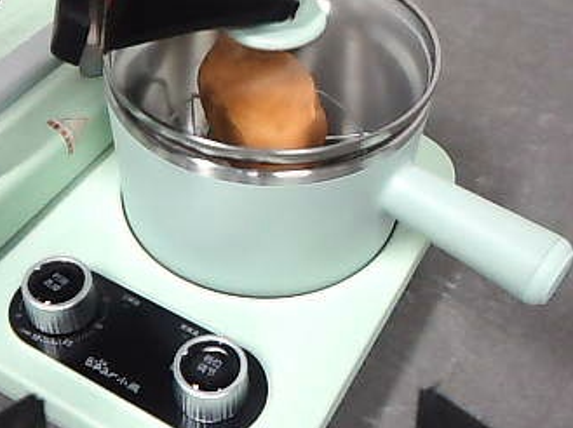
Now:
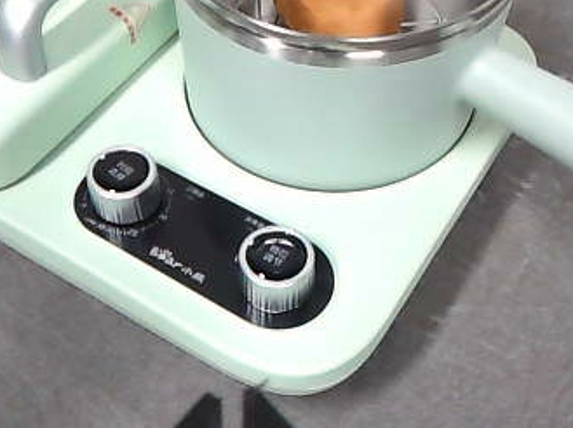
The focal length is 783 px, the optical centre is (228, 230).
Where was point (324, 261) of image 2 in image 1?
[258, 370]
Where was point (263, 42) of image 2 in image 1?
[193, 161]
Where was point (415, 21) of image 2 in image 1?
[338, 135]
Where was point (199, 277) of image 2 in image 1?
[134, 387]
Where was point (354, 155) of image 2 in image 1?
[284, 264]
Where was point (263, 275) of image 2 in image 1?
[197, 386]
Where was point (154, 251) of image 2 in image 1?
[89, 361]
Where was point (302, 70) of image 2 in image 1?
[231, 186]
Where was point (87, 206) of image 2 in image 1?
[23, 316]
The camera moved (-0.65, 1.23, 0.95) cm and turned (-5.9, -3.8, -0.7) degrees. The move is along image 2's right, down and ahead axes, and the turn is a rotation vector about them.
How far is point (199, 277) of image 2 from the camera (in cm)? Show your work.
In image 1: (134, 387)
Lens distortion: small
With the camera's turn undone = (134, 387) rotated by (5.9, 3.8, 0.7) degrees = (186, 303)
Parallax in y = 303 − 277 = 26 px
Pixels from centre = 303 − 230 = 73 px
Depth = (focal length × move down − pixels from centre × move ahead) ÷ parallax = (783 × 1.23 − 73 × 0.95) ÷ 26 = (963.09 − 69.35) ÷ 26 = 893.74 ÷ 26 = 34.4 cm
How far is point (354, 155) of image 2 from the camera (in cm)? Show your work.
In image 1: (284, 264)
Lens distortion: small
With the camera's turn undone = (284, 264) rotated by (5.9, 3.8, 0.7) degrees = (337, 184)
Parallax in y = 184 − 155 = 29 px
Pixels from centre = 184 − 230 = -46 px
Depth = (focal length × move down − pixels from centre × move ahead) ÷ parallax = (783 × 1.23 − (-46) × 0.95) ÷ 29 = (963.09 − (-43.7)) ÷ 29 = 1006.79 ÷ 29 = 34.7 cm
